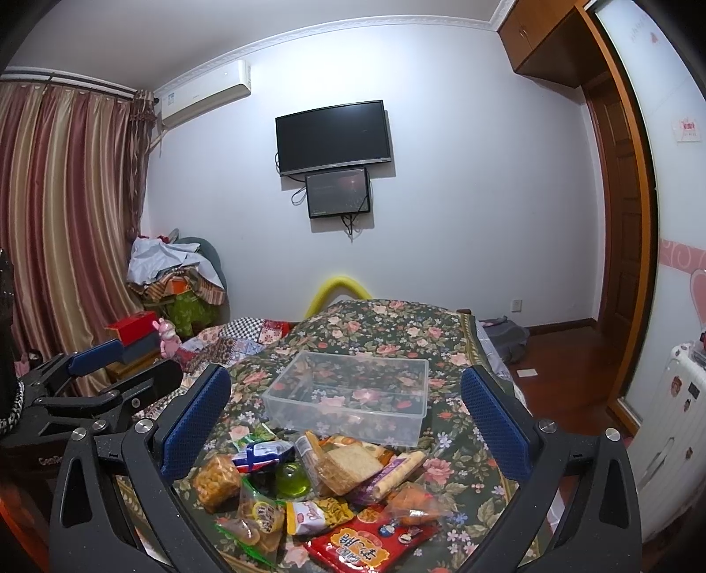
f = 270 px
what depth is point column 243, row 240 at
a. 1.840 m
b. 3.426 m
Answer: a
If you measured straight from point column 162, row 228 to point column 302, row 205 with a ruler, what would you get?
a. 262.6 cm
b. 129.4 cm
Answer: b
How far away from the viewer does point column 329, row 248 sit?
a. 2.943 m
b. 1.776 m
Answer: b
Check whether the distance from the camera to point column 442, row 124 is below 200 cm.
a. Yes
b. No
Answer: a
